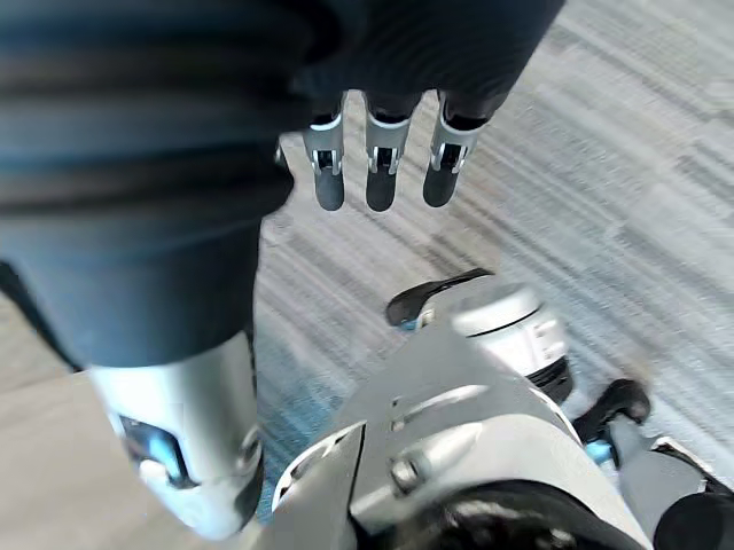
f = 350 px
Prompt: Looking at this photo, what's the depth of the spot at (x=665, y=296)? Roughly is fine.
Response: 54 cm

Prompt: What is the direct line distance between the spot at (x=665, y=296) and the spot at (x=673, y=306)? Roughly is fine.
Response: 2 cm

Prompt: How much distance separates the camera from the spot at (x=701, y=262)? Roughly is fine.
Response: 53 cm

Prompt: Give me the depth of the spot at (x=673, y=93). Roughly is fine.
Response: 55 cm

